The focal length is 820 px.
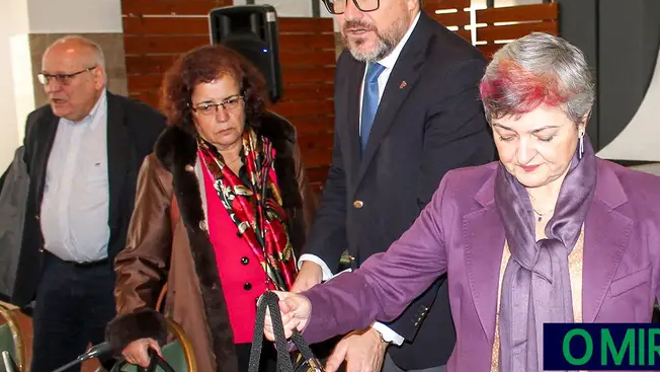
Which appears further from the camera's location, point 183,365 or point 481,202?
point 183,365

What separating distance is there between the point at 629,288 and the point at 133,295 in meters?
1.57

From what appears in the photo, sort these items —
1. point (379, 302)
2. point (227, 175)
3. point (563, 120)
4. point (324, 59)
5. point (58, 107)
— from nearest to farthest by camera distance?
1. point (563, 120)
2. point (379, 302)
3. point (227, 175)
4. point (58, 107)
5. point (324, 59)

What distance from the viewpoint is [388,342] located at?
81.8 inches

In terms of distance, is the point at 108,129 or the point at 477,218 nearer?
the point at 477,218

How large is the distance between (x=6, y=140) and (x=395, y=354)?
10667mm

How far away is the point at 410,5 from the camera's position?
2185 mm

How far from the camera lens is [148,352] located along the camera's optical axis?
7.82ft

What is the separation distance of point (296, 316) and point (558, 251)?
52 centimetres

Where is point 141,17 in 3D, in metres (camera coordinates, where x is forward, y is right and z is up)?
(8.46, -1.93, 1.72)

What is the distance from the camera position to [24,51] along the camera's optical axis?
779cm

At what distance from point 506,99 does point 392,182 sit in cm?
67

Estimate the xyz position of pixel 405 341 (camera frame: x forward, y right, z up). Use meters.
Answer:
(2.11, 0.19, -0.40)

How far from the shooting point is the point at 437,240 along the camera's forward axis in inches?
68.8

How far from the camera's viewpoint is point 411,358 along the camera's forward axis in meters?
2.13

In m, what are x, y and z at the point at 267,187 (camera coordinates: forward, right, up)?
(2.79, -0.21, 0.00)

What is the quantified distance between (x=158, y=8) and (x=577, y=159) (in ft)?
24.7

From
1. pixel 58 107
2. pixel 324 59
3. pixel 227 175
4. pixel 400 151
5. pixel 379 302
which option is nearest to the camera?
pixel 379 302

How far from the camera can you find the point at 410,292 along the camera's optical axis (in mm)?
1797

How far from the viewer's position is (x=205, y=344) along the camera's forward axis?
258 centimetres

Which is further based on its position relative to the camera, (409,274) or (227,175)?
(227,175)

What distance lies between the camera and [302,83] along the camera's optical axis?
998 cm

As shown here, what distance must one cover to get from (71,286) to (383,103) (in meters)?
1.85
